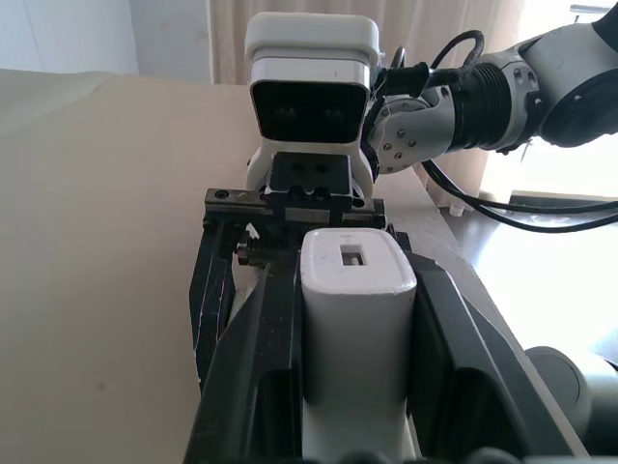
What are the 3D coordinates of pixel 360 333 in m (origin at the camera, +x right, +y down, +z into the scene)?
(0.009, 0.018, 0.071)

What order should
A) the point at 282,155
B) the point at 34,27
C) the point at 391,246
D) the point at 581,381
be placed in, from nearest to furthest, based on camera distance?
1. the point at 391,246
2. the point at 282,155
3. the point at 581,381
4. the point at 34,27

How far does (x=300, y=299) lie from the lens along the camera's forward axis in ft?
0.237

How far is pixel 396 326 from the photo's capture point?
7.1 cm

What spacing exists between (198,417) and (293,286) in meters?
0.029

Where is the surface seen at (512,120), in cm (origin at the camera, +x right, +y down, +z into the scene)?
(13.2, -7.4, 24.8)

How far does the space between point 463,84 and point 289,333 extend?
0.774 feet

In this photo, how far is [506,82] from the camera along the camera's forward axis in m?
0.243

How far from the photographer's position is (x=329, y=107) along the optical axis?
14.3 centimetres

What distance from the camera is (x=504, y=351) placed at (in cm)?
6.2

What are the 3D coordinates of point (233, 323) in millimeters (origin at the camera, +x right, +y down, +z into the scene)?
(-14, 16, 68)

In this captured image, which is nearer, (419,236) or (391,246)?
(391,246)

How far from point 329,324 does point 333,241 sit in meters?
0.022

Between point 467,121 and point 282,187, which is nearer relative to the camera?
point 282,187

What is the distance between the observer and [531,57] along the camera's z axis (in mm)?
256

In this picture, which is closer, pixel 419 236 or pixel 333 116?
pixel 333 116

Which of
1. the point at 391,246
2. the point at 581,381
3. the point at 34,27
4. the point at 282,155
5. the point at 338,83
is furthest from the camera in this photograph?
the point at 34,27

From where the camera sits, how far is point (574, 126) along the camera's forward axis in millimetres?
247

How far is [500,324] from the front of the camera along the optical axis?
0.185 meters

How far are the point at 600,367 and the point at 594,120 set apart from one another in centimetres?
21.6

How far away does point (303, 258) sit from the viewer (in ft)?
0.261

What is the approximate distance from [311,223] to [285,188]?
1.8 cm
